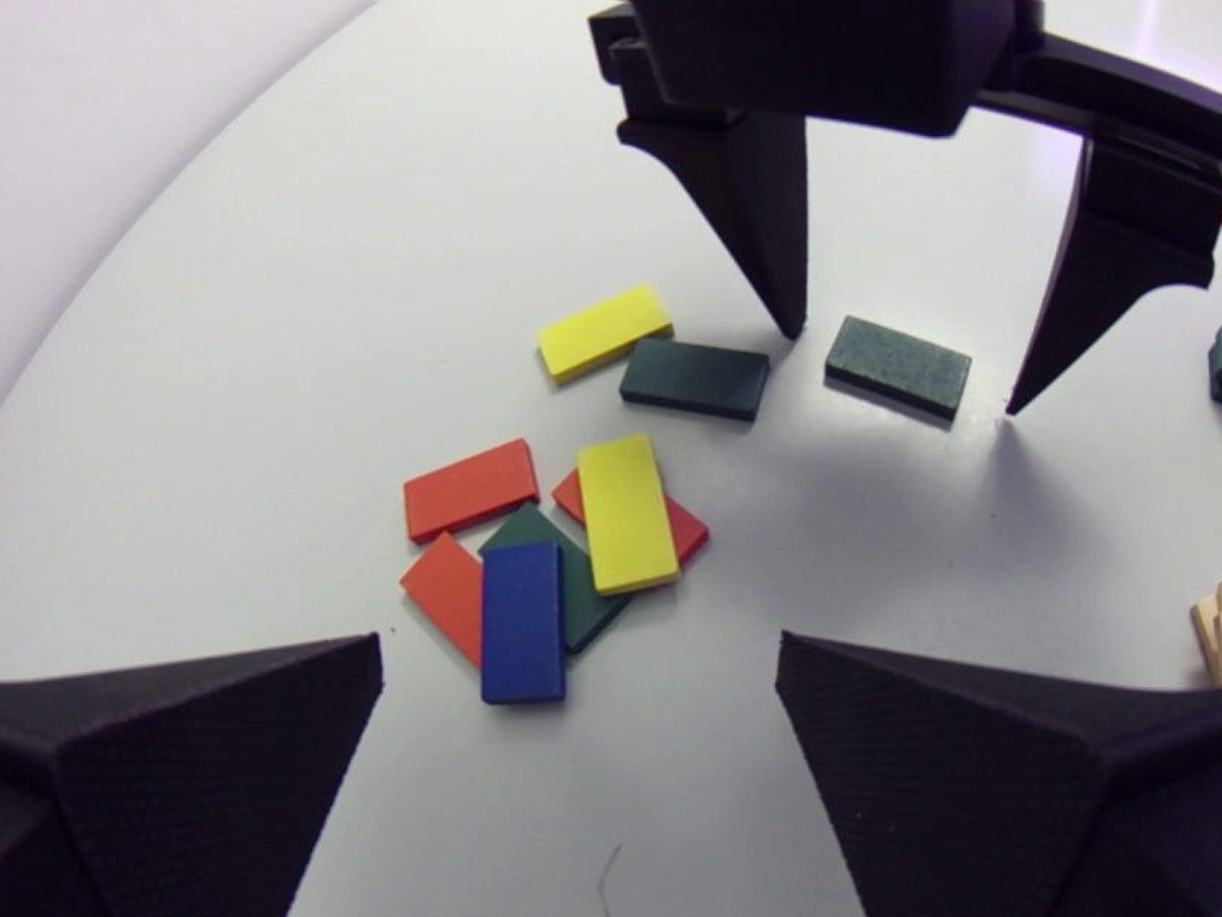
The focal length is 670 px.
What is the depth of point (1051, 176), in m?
0.20
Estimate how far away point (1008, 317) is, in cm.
17.6
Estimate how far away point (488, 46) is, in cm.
37.7
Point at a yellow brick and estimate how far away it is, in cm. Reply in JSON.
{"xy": [586, 339], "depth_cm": 21.2}
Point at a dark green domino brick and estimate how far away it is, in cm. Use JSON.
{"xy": [698, 378], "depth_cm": 19.2}
